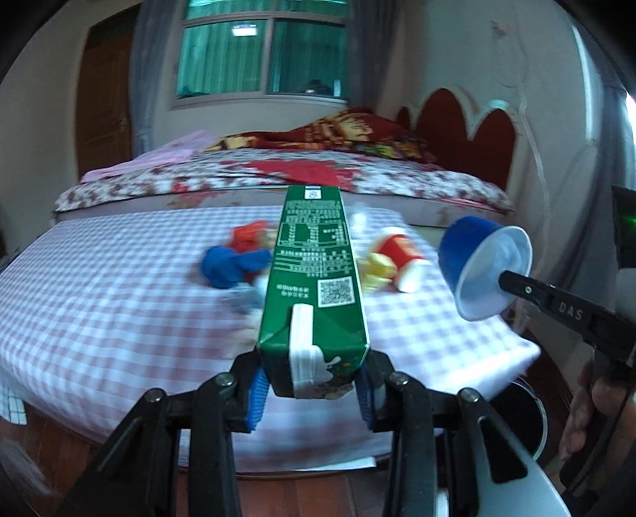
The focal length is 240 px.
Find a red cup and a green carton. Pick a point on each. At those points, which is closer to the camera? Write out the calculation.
Red cup: at (401, 258), depth ~ 31.1 cm
Green carton: at (314, 286), depth ~ 10.0 cm
Depths: 10.0 < 31.1
Answer: green carton
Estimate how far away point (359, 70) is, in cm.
150.7
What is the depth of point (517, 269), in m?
0.157
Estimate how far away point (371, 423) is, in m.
0.063
